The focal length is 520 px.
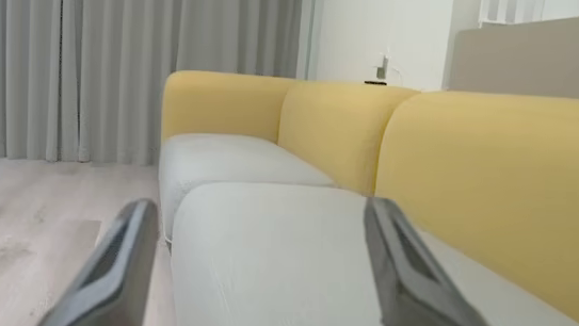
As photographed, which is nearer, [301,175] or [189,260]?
[189,260]

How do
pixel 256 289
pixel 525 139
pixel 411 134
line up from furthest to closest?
pixel 411 134 → pixel 525 139 → pixel 256 289

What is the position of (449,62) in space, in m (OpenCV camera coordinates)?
(0.559, -0.355, 1.876)

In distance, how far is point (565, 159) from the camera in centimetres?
92.8

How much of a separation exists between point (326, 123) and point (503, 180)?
104.6 centimetres

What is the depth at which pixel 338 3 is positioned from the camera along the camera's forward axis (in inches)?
116.51

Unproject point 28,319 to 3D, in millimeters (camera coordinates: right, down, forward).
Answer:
(-675, 404, 1289)

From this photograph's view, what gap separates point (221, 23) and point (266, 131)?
112.8cm

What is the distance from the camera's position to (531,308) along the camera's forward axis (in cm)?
79.9

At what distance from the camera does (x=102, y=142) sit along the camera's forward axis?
11.243ft

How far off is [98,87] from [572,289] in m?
3.114

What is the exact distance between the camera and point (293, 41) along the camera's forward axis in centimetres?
369.8

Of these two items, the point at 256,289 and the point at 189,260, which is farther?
the point at 189,260

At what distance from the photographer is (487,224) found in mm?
1101

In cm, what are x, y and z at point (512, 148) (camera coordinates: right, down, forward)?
(44.2, -2.8, 106.2)

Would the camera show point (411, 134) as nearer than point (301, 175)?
Yes

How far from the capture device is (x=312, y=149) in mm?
2205

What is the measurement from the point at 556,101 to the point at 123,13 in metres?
2.905

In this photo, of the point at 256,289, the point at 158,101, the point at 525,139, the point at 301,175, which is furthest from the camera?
the point at 158,101

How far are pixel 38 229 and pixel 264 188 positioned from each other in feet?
3.514

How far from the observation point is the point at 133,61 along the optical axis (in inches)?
134.11

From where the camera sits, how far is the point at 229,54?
3.579 meters

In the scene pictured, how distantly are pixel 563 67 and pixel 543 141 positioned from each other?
0.479 meters
